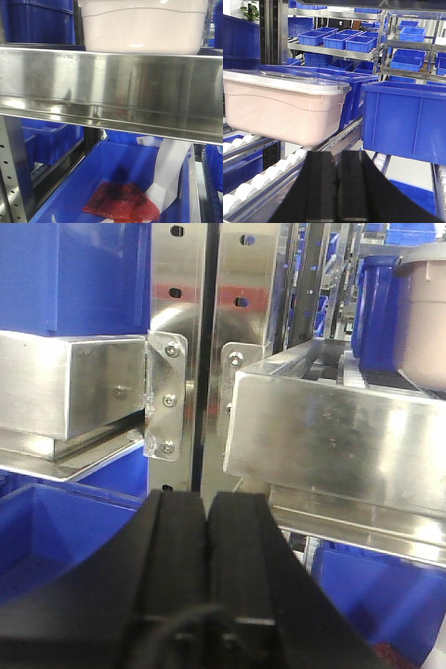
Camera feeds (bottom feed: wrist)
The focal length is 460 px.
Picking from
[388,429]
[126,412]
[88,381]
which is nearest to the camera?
[388,429]

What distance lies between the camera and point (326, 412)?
27.2 centimetres

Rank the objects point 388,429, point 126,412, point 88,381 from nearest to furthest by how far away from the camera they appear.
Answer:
point 388,429 → point 88,381 → point 126,412

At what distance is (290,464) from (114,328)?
0.34m

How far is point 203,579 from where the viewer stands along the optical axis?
83 mm

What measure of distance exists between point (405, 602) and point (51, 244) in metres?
1.01

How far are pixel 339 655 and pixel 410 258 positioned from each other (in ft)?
1.67

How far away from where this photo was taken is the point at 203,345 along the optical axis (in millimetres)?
384

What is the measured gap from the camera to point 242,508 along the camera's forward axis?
10.8cm

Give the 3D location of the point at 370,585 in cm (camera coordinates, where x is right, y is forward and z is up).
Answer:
(31.4, 102.4, -29.5)

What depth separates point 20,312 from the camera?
38.3 cm

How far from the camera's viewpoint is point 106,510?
92.0cm

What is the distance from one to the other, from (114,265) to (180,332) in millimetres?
197

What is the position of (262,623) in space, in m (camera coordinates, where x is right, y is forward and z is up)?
(0.006, 0.071, -0.027)

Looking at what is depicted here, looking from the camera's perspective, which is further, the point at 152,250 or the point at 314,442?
the point at 152,250

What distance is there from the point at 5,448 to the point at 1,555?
2.685 ft

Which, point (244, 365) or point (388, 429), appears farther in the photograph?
point (244, 365)

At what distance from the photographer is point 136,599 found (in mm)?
70

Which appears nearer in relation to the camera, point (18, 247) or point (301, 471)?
point (301, 471)

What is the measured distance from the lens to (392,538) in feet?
1.00

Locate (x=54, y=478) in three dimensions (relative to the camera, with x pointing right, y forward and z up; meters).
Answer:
(-0.121, 0.329, -0.023)

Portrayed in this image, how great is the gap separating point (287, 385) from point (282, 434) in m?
0.03

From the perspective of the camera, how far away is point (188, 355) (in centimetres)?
38.7
